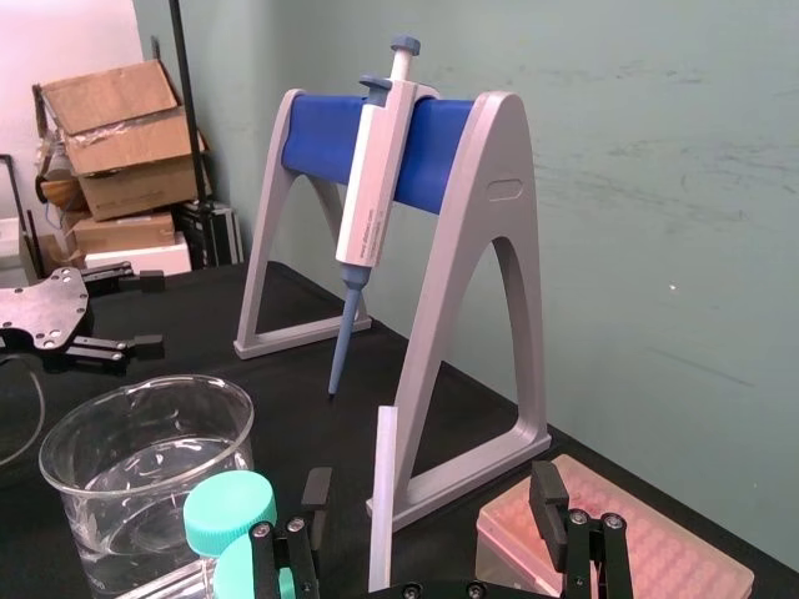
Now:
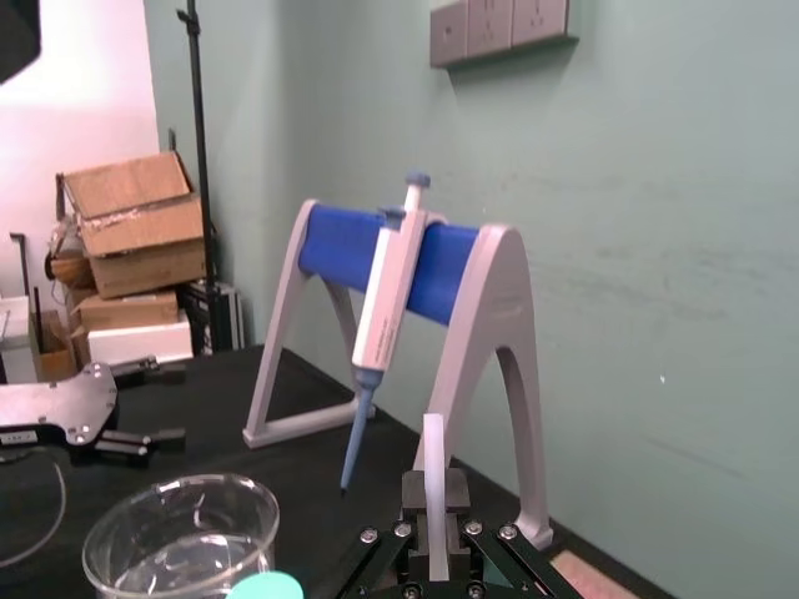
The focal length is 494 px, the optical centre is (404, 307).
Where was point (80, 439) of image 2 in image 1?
[49, 344]
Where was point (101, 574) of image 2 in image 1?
[63, 476]
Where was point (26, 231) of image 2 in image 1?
[12, 151]
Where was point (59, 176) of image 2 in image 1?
[35, 88]
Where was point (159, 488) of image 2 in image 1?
[127, 390]
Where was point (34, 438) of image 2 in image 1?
[2, 345]
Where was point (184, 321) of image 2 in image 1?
[181, 243]
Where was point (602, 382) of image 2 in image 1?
[608, 292]
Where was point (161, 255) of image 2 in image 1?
[152, 173]
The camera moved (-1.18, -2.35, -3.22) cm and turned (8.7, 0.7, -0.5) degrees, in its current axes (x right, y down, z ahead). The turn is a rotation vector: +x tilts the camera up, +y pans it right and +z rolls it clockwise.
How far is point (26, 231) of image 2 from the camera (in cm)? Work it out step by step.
In image 1: (12, 151)
Lens distortion: small
Corrected for the turn = (12, 151) rotated by (-8.7, -0.7, 0.5) degrees = (17, 226)
Disparity in x = 17 - 26 = -9 px, too small to triangulate
Estimated depth ≈ 222.8 cm
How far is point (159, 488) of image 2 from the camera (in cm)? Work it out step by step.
In image 1: (127, 390)
Lens distortion: small
Corrected for the turn = (127, 390) rotated by (-8.7, -0.7, 0.5) degrees = (107, 468)
Disparity in x = 107 - 159 = -52 px
Pixels from centre = 107 - 404 = -297 px
Depth = (focal length · move right - pixels from centre · move ahead) / disparity = (494 · (-1.18) - (-297) · (-3.22)) / (-52) = (-582.92 - 956.34) / (-52) = -1539.26 / (-52) = 29.6 cm
